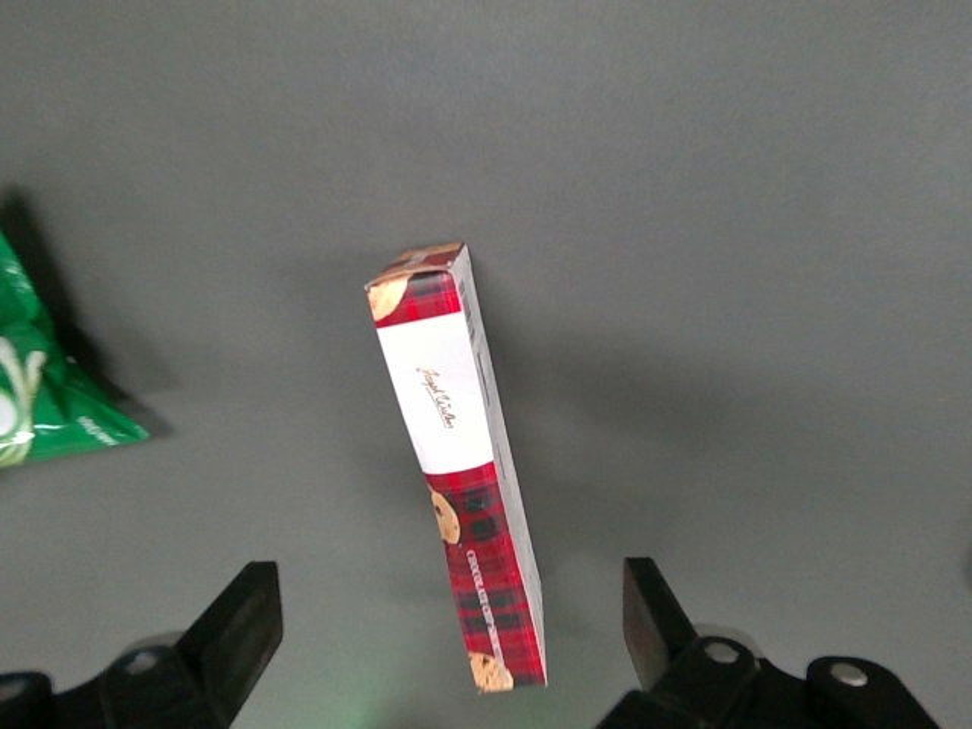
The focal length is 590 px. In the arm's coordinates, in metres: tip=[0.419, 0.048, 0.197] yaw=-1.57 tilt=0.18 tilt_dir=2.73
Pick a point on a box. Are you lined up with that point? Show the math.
Box: pixel (456, 456)
Going straight down, the gripper lands at: (479, 409)
Error right in the image ≈ -0.011 m
Error up in the image ≈ -0.024 m
Image right, in the arm's axes = (cos(yaw), sin(yaw)) = (cos(-1.57), sin(-1.57)) = (0.001, -1.000)
Image up, in the arm's axes = (-sin(yaw), cos(yaw)) = (1.000, 0.001)
Move = error right * image right + error up * image up = -0.011 * (0.001, -1.000) + (-0.024) * (1.000, 0.001) = (-0.024, 0.011) m
Goal = tip + move = (0.419, 0.048) + (-0.024, 0.011) = (0.395, 0.059) m
Distance to move = sqrt((-0.024)^2 + 0.011^2) = 0.026 m
Lined up (within 0.02 m)? 0.026 >= 0.02, so no
